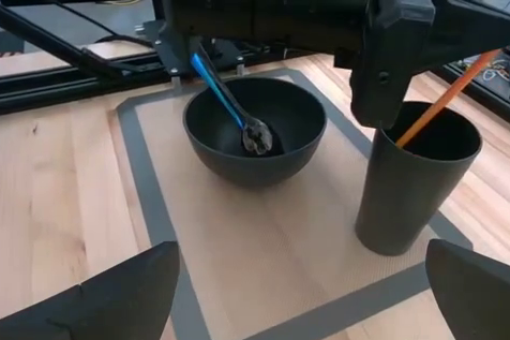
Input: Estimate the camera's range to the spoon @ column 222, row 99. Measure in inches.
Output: That's 15.5 inches.
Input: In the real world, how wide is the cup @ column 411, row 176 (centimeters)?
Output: About 6.9 centimeters.
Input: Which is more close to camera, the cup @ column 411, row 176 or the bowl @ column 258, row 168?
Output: The cup, by the look of it.
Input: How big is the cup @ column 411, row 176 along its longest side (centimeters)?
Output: Around 14.0 centimeters long.
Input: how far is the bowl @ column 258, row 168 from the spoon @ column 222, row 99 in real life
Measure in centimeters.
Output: About 11.8 centimeters apart.
